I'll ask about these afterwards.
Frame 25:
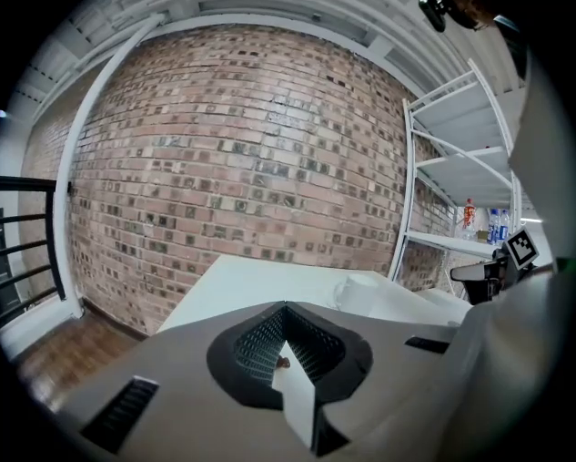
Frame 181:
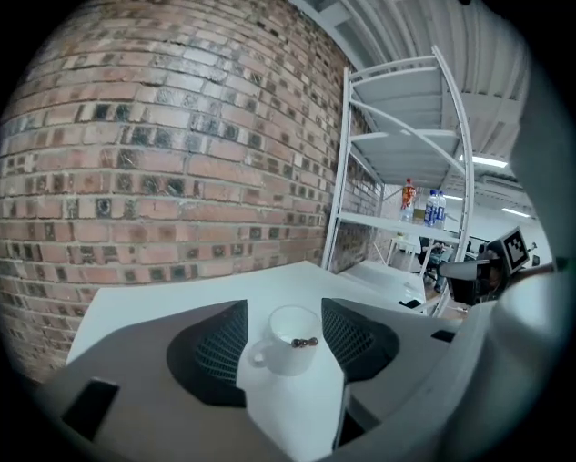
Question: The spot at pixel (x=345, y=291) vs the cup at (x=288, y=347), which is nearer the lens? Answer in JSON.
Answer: {"value": "cup at (x=288, y=347)"}

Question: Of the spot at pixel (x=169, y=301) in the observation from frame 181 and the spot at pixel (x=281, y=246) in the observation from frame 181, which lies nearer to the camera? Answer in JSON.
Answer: {"value": "spot at pixel (x=169, y=301) in the observation from frame 181"}

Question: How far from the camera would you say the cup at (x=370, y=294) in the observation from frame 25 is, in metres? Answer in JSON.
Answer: {"value_m": 0.260}

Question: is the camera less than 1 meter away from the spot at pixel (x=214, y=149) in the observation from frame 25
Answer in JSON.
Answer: {"value": true}

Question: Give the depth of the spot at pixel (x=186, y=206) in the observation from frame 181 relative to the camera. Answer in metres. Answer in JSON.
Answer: {"value_m": 0.316}

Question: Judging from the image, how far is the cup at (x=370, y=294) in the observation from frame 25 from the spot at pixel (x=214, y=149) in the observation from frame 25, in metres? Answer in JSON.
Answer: {"value_m": 0.718}

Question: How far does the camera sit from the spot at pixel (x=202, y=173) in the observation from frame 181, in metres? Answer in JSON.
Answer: {"value_m": 0.323}

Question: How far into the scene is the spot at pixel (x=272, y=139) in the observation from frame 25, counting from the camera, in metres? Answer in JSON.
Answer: {"value_m": 0.521}

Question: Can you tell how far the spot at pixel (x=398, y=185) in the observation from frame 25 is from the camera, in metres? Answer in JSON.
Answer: {"value_m": 0.672}

